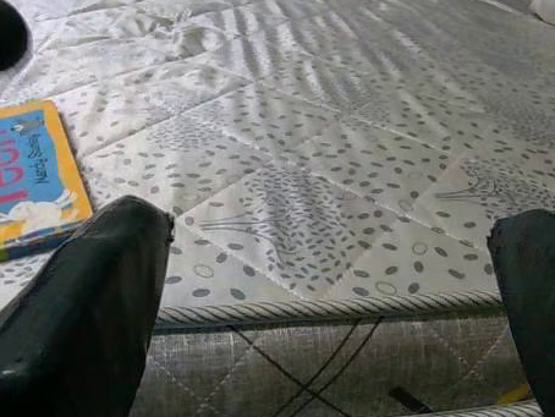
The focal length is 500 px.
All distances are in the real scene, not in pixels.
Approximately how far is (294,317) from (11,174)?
209 mm

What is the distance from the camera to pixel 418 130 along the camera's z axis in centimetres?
42.1

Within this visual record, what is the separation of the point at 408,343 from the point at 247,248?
0.335ft

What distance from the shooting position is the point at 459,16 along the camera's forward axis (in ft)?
2.479

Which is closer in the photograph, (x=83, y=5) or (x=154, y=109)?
(x=154, y=109)

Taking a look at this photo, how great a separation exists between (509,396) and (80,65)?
1.503 ft

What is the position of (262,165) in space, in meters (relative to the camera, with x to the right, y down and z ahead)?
(-0.011, -0.031, 0.358)

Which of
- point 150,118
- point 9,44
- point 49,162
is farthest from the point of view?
point 150,118

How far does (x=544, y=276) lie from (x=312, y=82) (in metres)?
0.435

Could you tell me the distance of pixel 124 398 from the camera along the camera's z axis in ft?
0.251

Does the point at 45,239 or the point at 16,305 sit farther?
the point at 45,239

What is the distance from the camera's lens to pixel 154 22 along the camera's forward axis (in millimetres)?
613

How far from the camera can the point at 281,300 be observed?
25.8cm

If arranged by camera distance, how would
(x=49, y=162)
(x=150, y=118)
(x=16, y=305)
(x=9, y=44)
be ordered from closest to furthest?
(x=16, y=305), (x=9, y=44), (x=49, y=162), (x=150, y=118)

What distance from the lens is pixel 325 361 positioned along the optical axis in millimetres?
249

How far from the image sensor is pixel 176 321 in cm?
24.4

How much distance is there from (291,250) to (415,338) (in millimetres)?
83

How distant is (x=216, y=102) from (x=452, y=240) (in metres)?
0.241

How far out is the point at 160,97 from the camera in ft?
1.444

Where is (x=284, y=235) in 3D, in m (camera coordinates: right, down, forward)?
(0.004, 0.016, 0.297)

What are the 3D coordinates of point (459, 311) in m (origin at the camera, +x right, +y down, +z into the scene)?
(0.098, 0.055, 0.264)

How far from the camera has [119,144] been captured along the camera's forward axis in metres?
0.371
